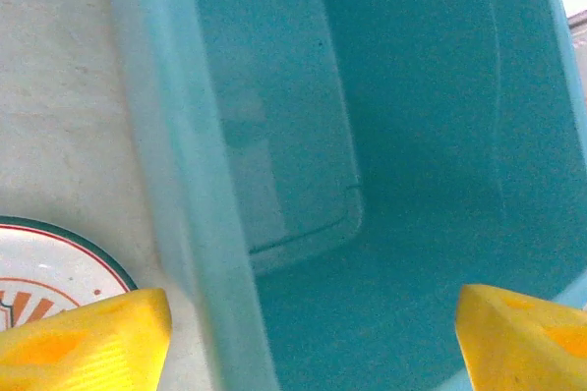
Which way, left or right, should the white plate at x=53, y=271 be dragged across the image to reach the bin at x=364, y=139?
Right
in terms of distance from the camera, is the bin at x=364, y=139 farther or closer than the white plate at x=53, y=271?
Farther
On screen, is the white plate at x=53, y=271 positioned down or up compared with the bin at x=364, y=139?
Down
